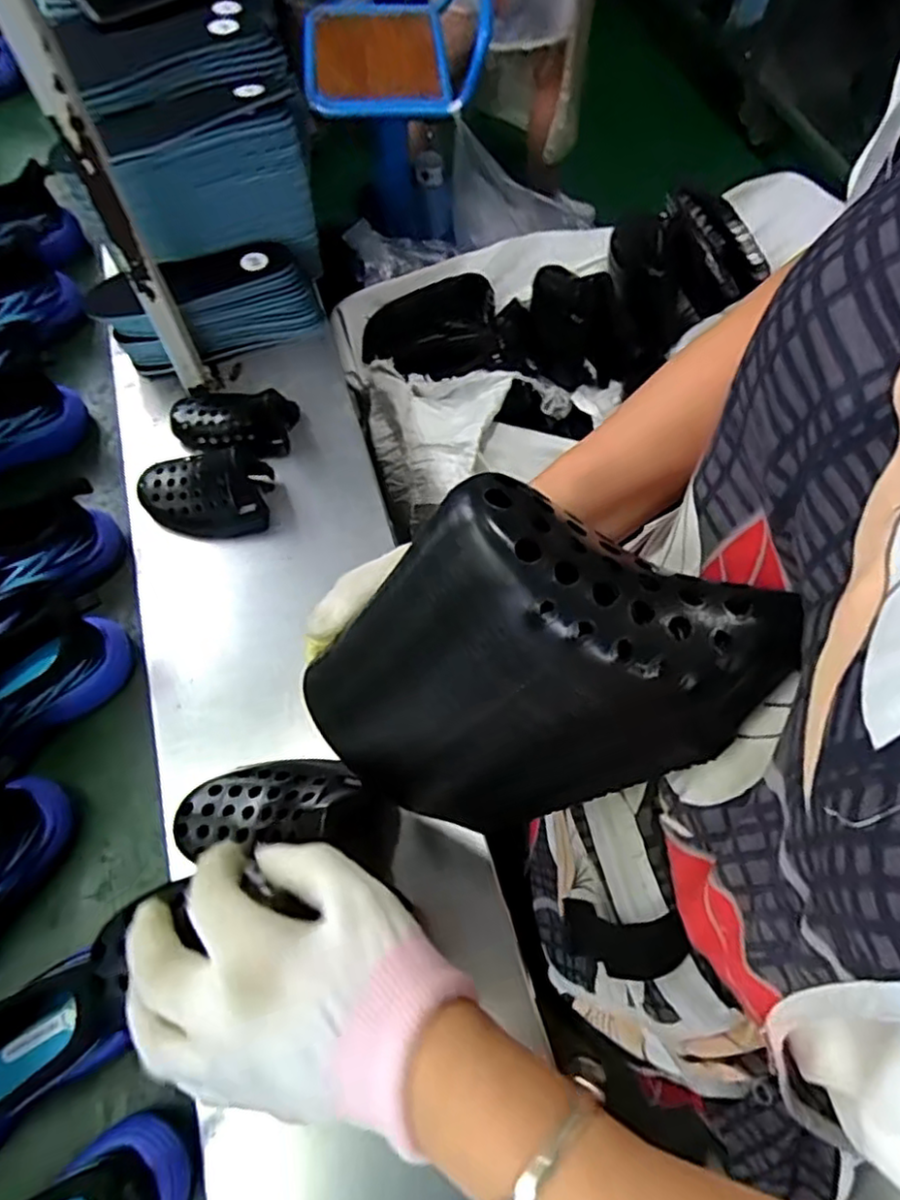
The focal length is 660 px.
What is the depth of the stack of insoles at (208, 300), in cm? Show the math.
Endpoints: (111, 334), (314, 282)
Real size ~ 22.2 cm
Size in pixels = sqrt((314 - 111)**2 + (334 - 282)**2) = 210 px
Distance from the camera = focal length * real size / size in pixels = 660 * 22.2 / 210 = 69.8 cm
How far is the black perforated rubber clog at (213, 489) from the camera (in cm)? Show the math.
Endpoints: (136, 489), (273, 489)
Real size ~ 12.7 cm
Size in pixels = 273 - 136 = 137 px
Distance from the camera = focal length * real size / size in pixels = 660 * 12.7 / 137 = 61.2 cm
